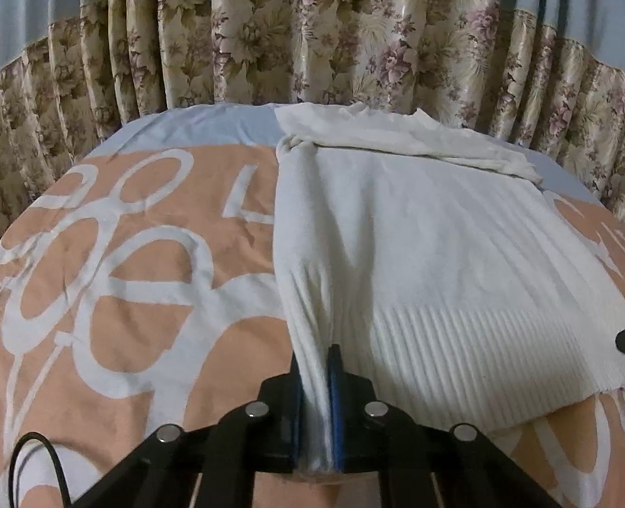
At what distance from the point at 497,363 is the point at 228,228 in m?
0.216

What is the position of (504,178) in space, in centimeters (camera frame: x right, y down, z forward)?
(27.3, -11.5, 34.0)

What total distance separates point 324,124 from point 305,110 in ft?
0.211

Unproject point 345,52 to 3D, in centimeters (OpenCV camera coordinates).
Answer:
(8.8, -55.1, 64.5)

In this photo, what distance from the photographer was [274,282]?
18.7 centimetres

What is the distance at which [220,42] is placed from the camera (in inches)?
21.01

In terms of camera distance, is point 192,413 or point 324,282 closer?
point 192,413

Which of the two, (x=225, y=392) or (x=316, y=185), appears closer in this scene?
(x=225, y=392)

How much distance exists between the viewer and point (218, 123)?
0.434 metres

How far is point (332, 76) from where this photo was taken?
0.678 metres

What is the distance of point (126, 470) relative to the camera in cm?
4.5

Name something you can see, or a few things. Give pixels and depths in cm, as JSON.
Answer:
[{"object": "bed", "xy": [125, 275], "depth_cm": 18.3}, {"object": "curtain", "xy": [267, 39], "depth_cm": 62.6}, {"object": "sweater", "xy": [431, 261], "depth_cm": 20.1}]

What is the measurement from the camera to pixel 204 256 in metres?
0.201

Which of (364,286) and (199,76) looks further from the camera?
(199,76)

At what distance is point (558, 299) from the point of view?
0.570ft

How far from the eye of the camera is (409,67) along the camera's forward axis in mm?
568

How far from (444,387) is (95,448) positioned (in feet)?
0.622

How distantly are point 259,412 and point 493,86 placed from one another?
909 mm
